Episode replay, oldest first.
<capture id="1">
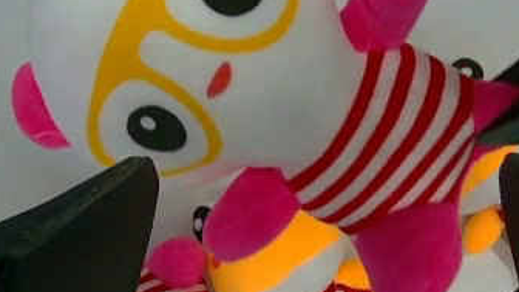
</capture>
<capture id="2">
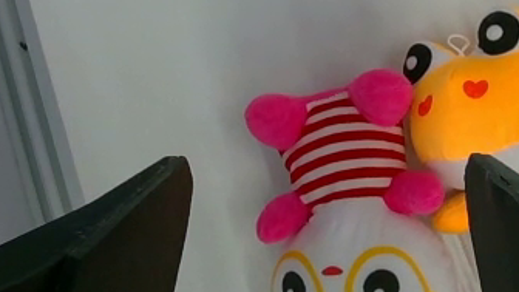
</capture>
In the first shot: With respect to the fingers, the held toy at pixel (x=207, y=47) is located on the left.
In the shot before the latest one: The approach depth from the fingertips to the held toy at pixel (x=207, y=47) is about 5.3 cm.
